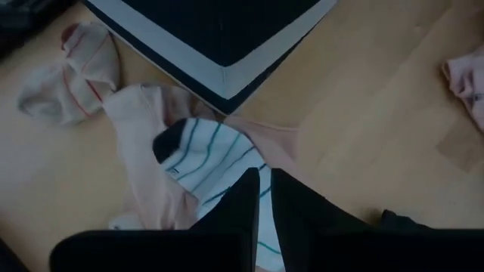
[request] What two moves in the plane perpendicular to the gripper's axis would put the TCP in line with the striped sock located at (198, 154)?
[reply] left by 2.1 inches, then down by 1.5 inches
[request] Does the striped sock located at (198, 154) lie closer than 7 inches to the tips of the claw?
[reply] yes
